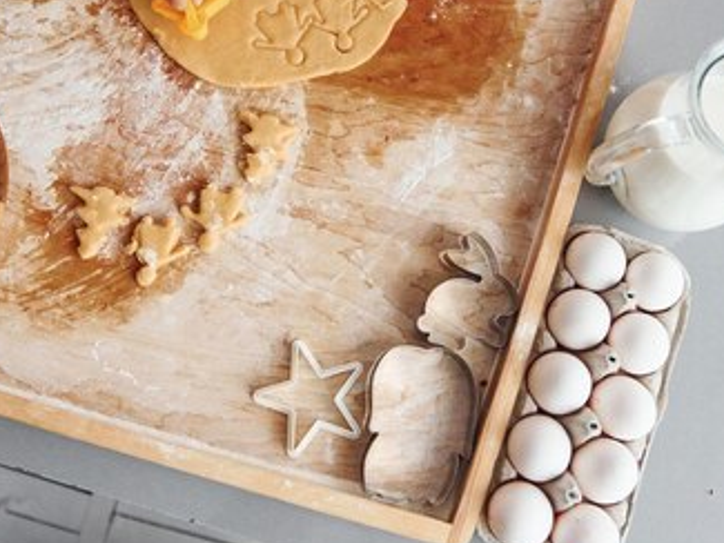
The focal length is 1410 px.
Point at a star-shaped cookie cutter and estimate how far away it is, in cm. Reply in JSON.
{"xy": [295, 408], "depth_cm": 100.7}
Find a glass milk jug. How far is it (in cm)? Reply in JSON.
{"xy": [713, 132], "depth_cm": 94.5}
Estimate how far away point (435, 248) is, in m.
1.043
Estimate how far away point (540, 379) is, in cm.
98.7
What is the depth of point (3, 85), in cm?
106.6
